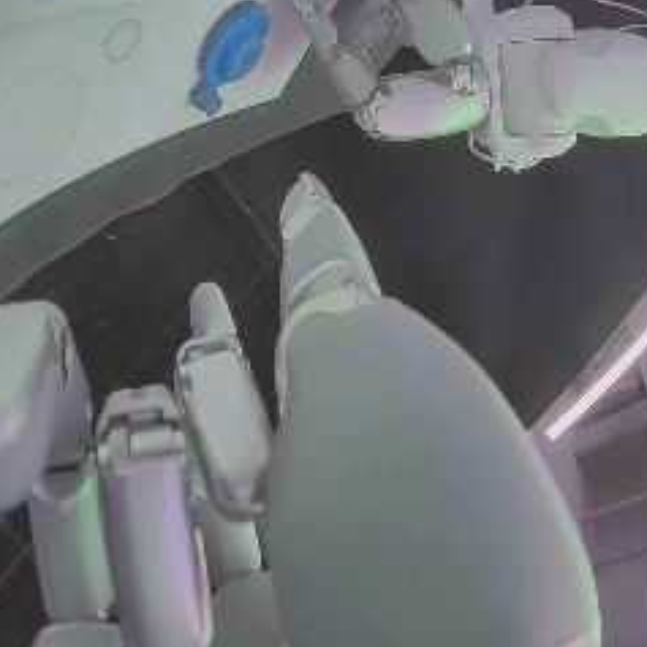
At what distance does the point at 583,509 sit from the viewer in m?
2.270

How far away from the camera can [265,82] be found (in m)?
0.357

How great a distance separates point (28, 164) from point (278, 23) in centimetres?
22.2

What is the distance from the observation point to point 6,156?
148 mm

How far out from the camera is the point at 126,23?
0.519 feet

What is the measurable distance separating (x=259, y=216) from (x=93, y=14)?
0.888 m

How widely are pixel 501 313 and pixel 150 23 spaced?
101.2 cm

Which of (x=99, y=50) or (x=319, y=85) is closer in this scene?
(x=99, y=50)

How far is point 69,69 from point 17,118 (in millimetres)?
33

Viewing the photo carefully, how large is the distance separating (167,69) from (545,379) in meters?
1.169

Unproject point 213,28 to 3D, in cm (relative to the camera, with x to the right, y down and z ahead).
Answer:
(-7.7, -16.7, 22.1)

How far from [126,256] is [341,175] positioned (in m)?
0.550

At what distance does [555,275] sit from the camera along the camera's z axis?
2.942 feet

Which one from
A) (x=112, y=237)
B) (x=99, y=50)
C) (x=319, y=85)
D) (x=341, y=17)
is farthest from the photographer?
(x=112, y=237)

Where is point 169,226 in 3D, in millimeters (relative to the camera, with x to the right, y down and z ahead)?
(-386, -197, 868)

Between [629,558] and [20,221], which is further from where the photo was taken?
[629,558]

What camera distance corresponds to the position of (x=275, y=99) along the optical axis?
42.9 centimetres

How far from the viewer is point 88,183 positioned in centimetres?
23.6

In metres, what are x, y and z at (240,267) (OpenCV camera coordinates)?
(-0.221, -0.119, 0.959)

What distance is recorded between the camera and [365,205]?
93.2 cm

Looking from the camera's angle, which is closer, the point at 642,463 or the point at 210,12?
the point at 210,12

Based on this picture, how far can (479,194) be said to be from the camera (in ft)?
2.850

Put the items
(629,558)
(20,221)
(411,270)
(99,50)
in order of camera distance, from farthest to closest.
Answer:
(629,558)
(411,270)
(20,221)
(99,50)
